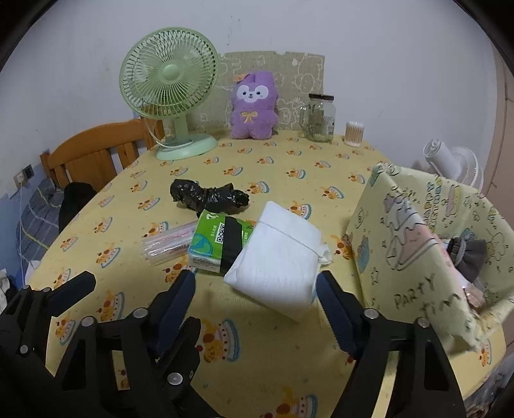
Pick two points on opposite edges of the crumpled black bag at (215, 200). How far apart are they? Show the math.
Actual size ≈ 10.7 cm
Edges: (171, 196), (249, 203)
Apparent size = √((249 − 171)² + (203 − 196)²) = 78 px
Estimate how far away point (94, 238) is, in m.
0.228
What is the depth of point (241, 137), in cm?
53.6
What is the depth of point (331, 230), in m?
0.232
